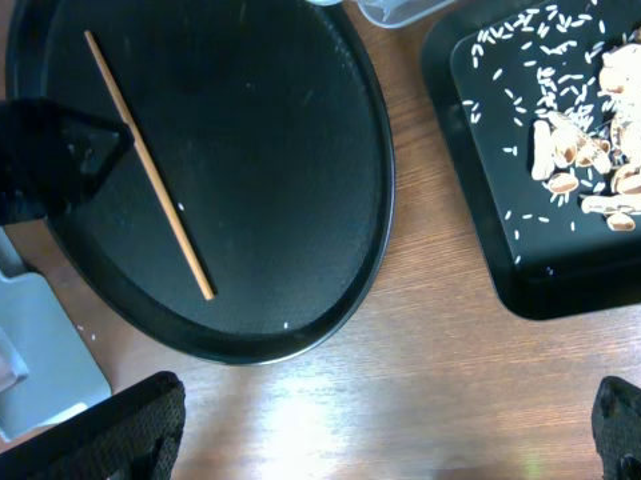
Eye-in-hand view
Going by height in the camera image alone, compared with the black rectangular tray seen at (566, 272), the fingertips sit lower.
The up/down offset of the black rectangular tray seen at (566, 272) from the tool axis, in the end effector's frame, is 3 inches down.
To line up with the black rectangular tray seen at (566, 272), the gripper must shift right.
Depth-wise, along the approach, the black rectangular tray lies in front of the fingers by 7 inches.
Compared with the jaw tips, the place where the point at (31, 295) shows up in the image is higher.
